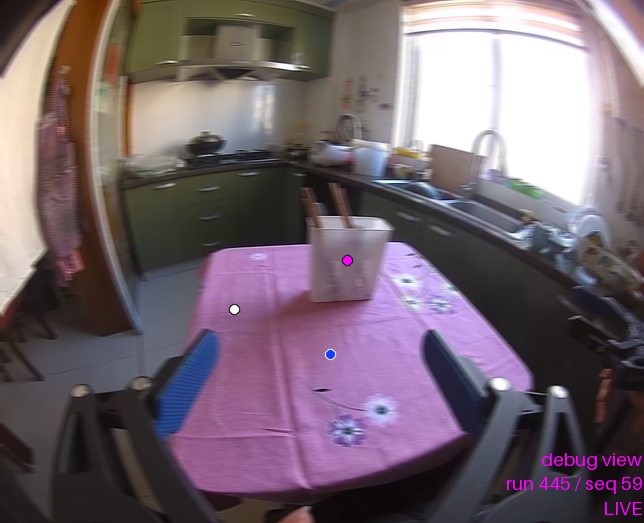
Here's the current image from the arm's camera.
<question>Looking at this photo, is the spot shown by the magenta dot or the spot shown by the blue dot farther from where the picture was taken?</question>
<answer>The spot shown by the magenta dot</answer>
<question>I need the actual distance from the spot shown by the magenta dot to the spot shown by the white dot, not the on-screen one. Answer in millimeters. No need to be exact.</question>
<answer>~231 mm</answer>
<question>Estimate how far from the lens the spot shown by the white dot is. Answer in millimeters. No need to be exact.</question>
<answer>~449 mm</answer>
